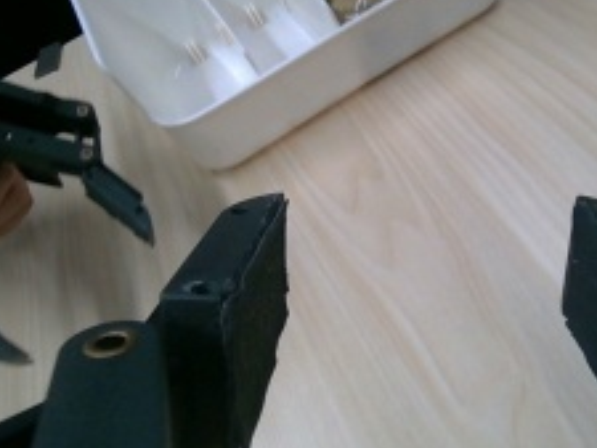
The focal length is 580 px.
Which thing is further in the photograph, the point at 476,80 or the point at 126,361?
the point at 476,80

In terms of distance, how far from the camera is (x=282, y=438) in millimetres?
239

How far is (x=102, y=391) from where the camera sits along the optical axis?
0.211 ft

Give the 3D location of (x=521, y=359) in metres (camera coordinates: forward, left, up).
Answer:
(0.215, -0.085, -0.052)

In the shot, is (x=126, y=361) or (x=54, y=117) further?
(x=54, y=117)

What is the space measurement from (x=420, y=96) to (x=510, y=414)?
0.18m

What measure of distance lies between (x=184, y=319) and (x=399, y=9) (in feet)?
0.92

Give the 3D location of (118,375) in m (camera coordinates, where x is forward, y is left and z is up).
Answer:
(0.066, 0.019, -0.016)

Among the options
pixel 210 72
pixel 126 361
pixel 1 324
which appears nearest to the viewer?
pixel 126 361

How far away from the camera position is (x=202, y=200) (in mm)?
341

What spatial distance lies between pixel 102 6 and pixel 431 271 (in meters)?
0.28

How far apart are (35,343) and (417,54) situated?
0.880ft

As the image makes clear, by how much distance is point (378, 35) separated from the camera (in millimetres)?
317

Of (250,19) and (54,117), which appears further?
(250,19)

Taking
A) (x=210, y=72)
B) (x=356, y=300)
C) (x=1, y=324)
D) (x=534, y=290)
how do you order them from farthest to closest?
(x=210, y=72) > (x=1, y=324) > (x=356, y=300) > (x=534, y=290)

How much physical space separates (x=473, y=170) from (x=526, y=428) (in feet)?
0.40

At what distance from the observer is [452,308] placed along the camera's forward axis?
238mm

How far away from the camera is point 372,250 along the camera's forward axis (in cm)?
27.2

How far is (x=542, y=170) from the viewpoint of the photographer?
25.6 cm

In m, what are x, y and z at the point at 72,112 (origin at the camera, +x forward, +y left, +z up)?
(0.276, 0.102, 0.051)

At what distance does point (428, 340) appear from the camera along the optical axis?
235 millimetres

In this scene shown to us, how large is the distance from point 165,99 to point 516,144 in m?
0.24

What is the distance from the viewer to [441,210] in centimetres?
26.8
